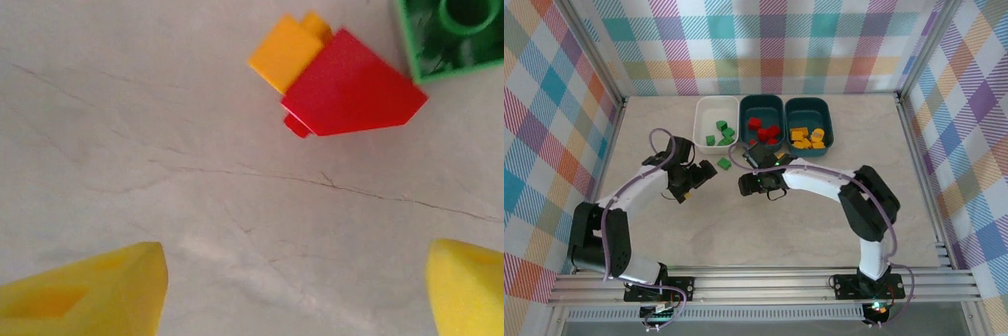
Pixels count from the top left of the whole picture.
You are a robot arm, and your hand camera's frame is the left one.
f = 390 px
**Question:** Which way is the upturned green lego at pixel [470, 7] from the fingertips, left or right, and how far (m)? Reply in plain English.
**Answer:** Laterally, the upturned green lego at pixel [470, 7] lies away from the gripper tips by 0.046 m to the right.

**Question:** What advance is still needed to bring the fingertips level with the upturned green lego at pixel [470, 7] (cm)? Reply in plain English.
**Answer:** The gripper's remaining advance to be level with the upturned green lego at pixel [470, 7] is 3.4 cm.

